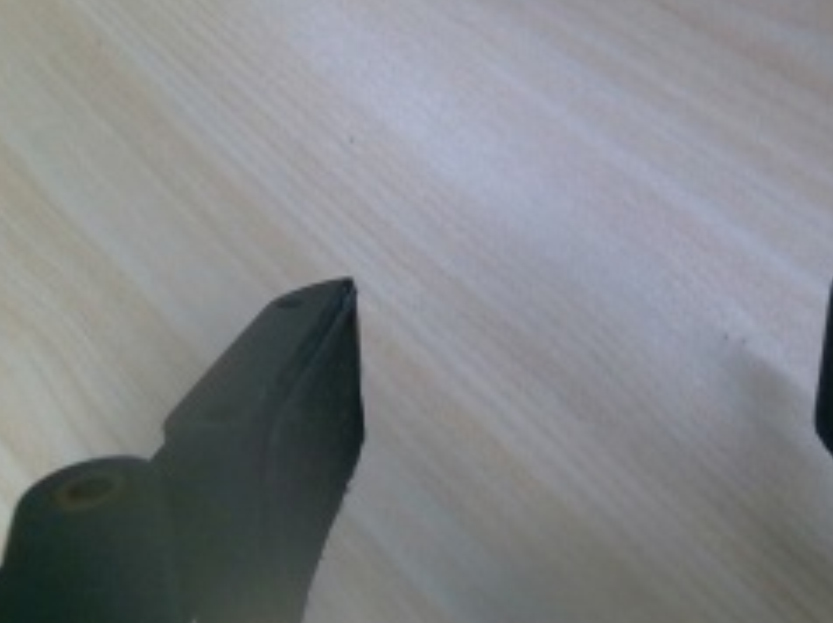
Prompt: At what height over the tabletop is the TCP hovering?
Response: About 26 mm.

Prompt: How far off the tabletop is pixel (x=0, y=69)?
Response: About 0 mm.

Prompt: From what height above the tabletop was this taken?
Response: About 137 mm.

